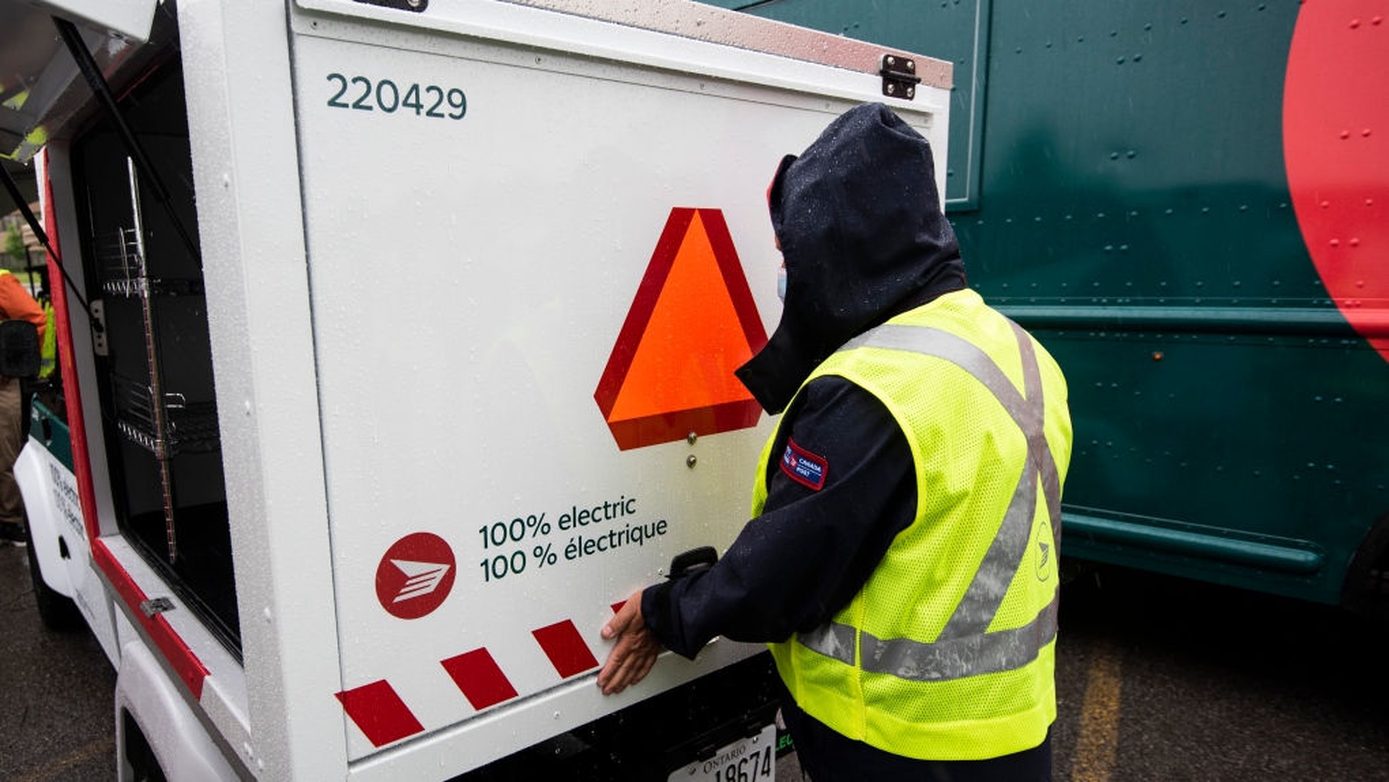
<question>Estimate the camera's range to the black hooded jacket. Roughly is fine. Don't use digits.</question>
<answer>One hundred thirty-six centimetres.</answer>
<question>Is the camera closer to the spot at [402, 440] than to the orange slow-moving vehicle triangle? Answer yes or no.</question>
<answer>Yes.</answer>
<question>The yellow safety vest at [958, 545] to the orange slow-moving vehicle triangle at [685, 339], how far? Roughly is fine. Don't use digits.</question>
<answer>Fifty-four centimetres.</answer>
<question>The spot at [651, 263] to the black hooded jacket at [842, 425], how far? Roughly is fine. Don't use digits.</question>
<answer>Forty-two centimetres.</answer>
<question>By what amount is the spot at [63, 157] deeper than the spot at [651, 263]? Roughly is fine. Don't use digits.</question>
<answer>Sixty-seven centimetres.</answer>
